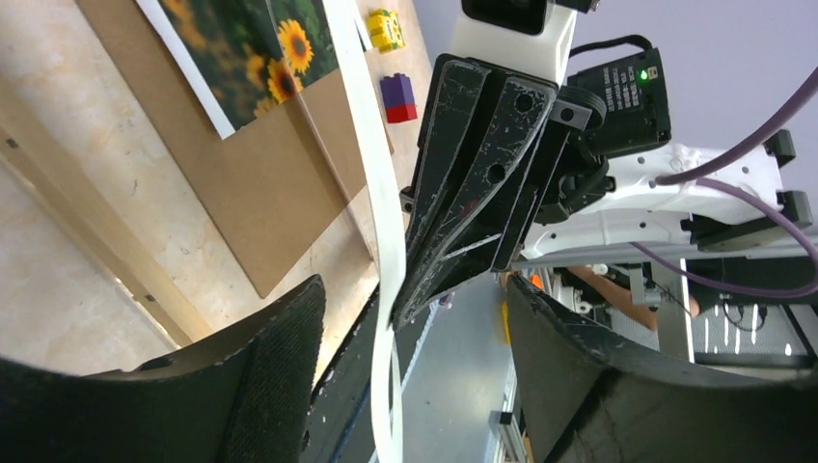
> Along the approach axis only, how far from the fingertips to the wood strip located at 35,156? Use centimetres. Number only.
8.5
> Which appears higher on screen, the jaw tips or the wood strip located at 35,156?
the wood strip located at 35,156
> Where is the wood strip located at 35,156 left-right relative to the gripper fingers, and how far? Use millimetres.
left 197
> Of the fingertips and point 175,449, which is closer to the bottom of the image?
point 175,449
